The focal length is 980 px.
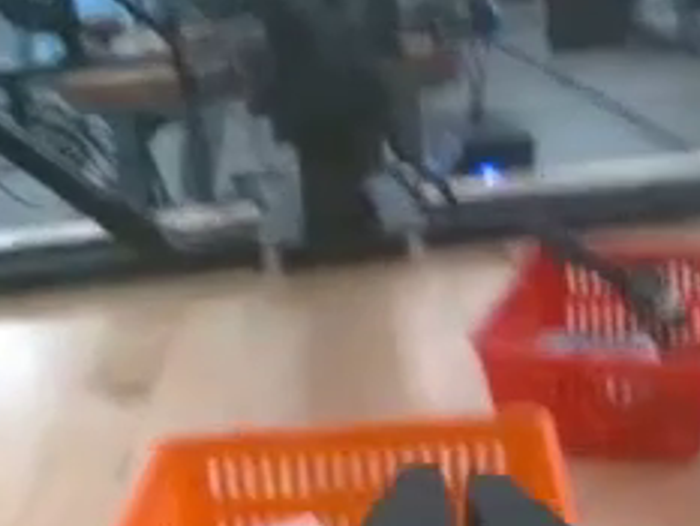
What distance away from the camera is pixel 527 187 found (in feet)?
2.667

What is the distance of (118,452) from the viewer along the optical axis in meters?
0.497

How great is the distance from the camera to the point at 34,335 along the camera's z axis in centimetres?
67.4

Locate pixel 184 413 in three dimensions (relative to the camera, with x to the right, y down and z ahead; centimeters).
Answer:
(-9.0, 8.3, 53.6)

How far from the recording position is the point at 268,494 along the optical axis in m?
0.381

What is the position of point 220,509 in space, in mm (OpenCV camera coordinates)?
(-51, 98, 382)

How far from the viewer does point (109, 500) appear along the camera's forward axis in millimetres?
455

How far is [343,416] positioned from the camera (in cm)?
51.2

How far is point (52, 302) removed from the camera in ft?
2.434

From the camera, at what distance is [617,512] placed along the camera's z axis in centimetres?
40.2

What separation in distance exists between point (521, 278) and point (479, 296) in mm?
113

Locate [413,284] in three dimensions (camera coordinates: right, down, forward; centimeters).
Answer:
(4.5, 1.6, 69.7)

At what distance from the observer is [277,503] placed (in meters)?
0.381

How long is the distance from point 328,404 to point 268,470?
14.8cm
